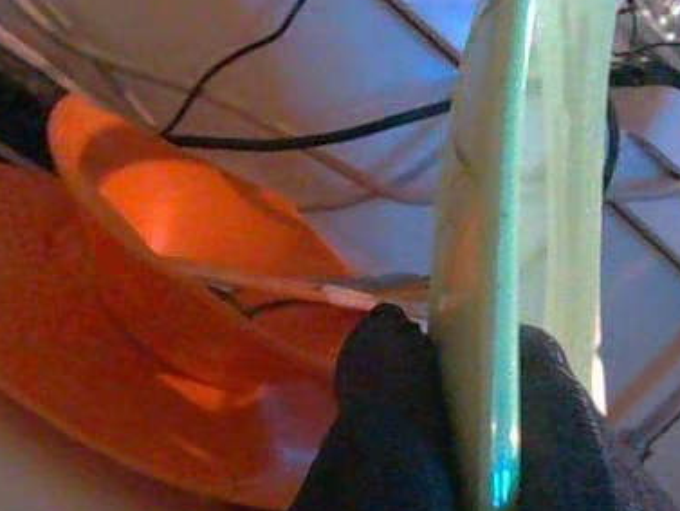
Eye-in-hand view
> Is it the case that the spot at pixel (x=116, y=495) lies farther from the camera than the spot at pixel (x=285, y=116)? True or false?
false
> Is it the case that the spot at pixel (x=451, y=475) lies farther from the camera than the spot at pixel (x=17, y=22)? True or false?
false
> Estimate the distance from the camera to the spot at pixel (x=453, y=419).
6.9 cm
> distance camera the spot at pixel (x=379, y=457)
6.1 cm
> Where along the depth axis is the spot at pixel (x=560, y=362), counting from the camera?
7.3 cm
